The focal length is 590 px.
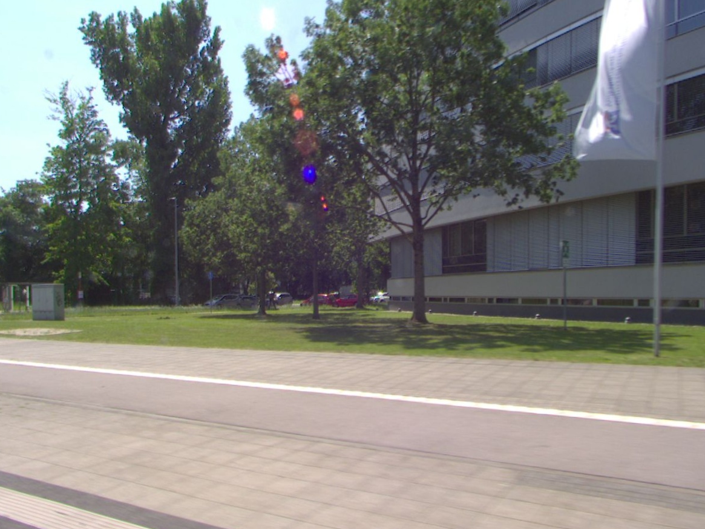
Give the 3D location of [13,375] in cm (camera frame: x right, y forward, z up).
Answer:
(-550, 948, -174)

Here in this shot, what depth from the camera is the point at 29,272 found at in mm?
70775

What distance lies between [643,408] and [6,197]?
2886 inches

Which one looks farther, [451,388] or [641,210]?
[641,210]

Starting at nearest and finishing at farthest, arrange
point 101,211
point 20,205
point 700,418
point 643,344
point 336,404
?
point 700,418 → point 336,404 → point 643,344 → point 101,211 → point 20,205

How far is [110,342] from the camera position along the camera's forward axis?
1462 cm

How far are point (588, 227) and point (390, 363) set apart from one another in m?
17.2

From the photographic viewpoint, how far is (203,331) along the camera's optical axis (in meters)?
16.7

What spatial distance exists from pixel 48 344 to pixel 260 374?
8.03 meters

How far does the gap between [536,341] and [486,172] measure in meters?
6.24

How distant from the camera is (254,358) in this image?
11.0 m

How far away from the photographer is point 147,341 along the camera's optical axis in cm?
1449

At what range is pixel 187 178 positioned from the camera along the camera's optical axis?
64.3 metres

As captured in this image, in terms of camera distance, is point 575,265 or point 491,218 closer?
point 575,265

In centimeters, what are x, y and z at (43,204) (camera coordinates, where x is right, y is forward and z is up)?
(-3611, 6971, 668)

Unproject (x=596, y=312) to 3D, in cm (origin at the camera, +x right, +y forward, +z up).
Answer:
(973, 2365, -184)

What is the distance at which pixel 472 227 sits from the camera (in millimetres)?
30972

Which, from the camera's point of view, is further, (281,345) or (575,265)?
(575,265)

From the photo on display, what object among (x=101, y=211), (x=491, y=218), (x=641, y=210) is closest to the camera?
(x=641, y=210)

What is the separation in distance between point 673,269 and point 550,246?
5648mm

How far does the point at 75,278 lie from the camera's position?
57.4m

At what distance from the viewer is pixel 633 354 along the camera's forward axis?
1041cm

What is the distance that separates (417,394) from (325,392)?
3.77 feet
